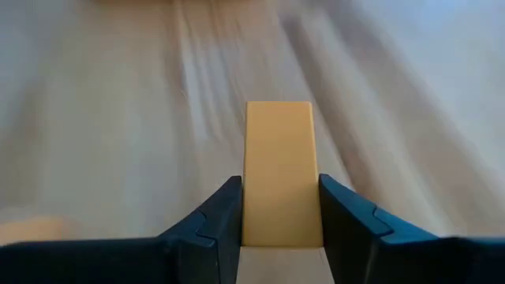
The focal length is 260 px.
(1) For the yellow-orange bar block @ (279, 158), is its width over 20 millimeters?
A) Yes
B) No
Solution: A
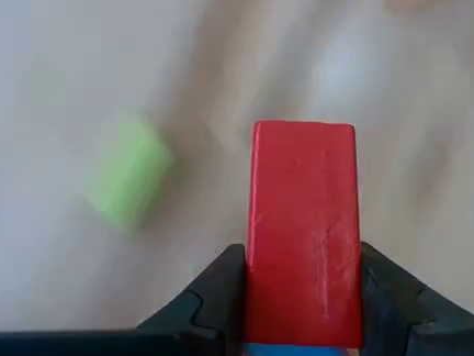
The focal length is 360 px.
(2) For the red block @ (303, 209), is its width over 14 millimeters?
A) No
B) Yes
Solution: B
